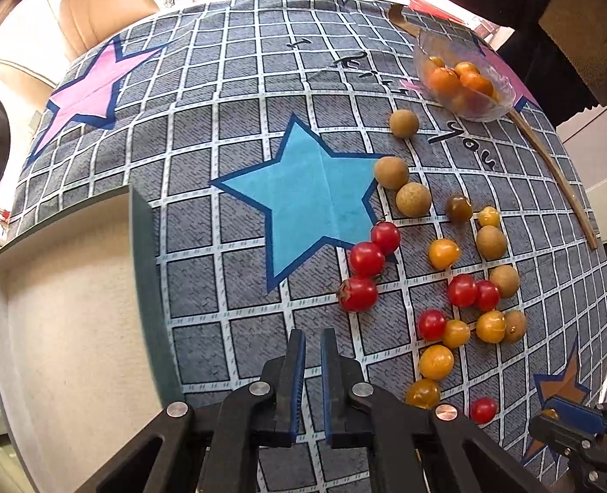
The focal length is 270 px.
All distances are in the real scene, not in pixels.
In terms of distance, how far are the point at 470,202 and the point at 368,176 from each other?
94mm

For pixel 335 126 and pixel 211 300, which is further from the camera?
pixel 335 126

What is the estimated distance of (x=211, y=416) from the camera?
0.210 ft

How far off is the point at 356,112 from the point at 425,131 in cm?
6.7

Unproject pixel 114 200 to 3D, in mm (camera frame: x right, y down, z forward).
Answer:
(-127, -34, 145)

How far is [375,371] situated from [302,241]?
9.6cm

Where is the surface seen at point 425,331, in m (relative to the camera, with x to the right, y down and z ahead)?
(0.077, 0.053, 0.151)

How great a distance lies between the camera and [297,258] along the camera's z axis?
171mm

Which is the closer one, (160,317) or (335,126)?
(160,317)

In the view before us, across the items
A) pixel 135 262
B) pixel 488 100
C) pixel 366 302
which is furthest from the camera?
pixel 488 100

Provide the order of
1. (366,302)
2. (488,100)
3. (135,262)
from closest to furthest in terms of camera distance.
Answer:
(135,262), (366,302), (488,100)

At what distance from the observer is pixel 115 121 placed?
19.7 centimetres

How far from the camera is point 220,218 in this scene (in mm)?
175

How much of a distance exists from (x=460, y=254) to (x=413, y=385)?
0.10 metres

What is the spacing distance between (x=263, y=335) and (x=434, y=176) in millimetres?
179

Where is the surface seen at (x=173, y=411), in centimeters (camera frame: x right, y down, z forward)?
(-3.9, 4.7, 6.0)

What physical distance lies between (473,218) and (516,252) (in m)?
0.06

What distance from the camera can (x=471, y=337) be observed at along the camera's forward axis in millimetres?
163

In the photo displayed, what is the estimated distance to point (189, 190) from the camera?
7.03 inches

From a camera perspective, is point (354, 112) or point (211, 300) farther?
point (354, 112)

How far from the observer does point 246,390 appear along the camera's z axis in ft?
0.24

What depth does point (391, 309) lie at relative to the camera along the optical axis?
0.16 m

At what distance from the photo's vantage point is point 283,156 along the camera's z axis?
19.2 cm
